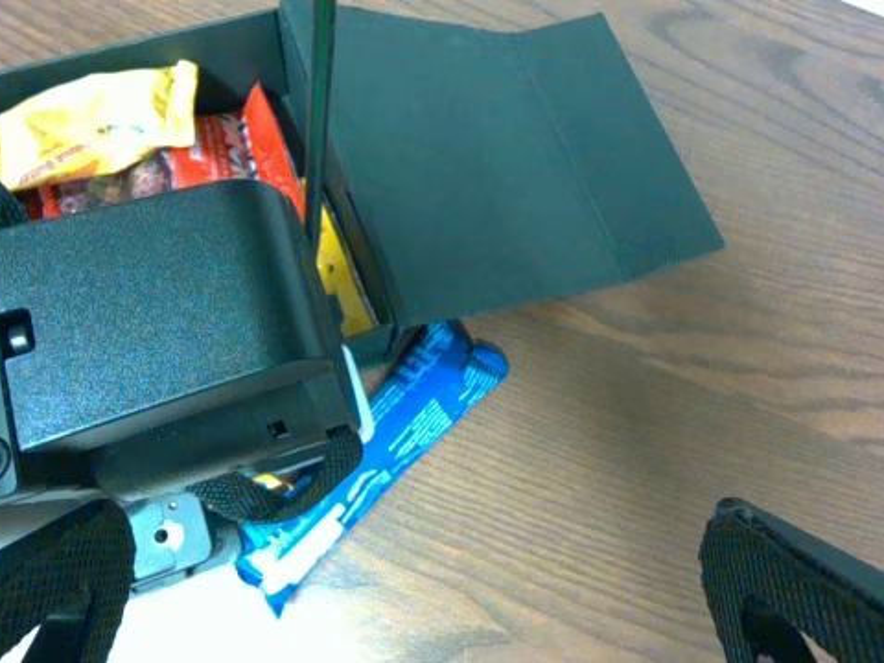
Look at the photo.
If a loop walks image rows from top to bottom, which of the blue packet located at <448, 371> or the yellow packet located at <89, 127> does it hit first?
a) the blue packet
b) the yellow packet
=> b) the yellow packet
Bucketing x into two bins where bin 0 is the right half, which does the yellow packet located at <89, 127> fall in, column 0 or column 1?
a) column 1
b) column 0
=> a) column 1
Rotating the picture 90 degrees counterclockwise, which would sit farther left, the blue packet located at <448, 371> or the yellow packet located at <89, 127>?
a) the blue packet
b) the yellow packet
=> b) the yellow packet
If a sheet slid horizontally across the camera's lens and covered the yellow packet located at <89, 127> before the blue packet located at <448, 371>, which side did it come in from, left or right?
a) right
b) left
=> b) left
